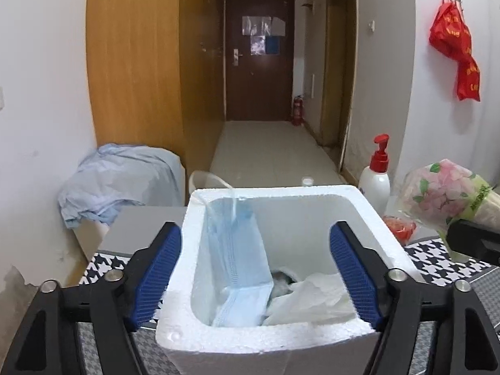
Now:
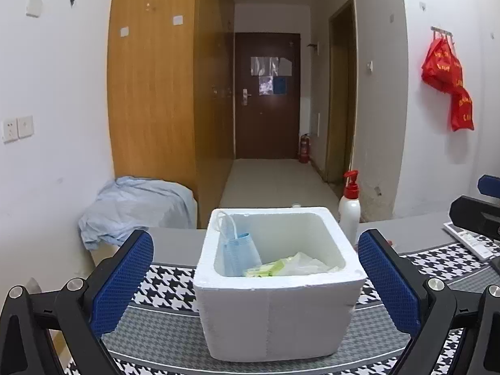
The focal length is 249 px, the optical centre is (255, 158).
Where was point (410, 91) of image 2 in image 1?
[416, 53]
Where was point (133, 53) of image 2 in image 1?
[113, 10]
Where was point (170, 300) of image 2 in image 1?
hidden
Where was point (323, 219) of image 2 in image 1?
[353, 203]
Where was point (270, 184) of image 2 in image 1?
[262, 147]
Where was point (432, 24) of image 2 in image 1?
out of view
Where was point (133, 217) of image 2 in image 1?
[115, 189]
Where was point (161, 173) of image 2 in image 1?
[145, 137]
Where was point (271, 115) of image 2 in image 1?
[263, 76]
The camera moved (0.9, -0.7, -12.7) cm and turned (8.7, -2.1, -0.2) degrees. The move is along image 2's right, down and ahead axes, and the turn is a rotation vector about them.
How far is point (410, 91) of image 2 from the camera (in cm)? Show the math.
Match in image 1: (416, 53)
Lens distortion: too large to triangulate
Depth ≈ 123.1 cm
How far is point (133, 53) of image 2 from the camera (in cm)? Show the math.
Match in image 1: (113, 10)
Lens distortion: too large to triangulate
Depth ≈ 128.2 cm
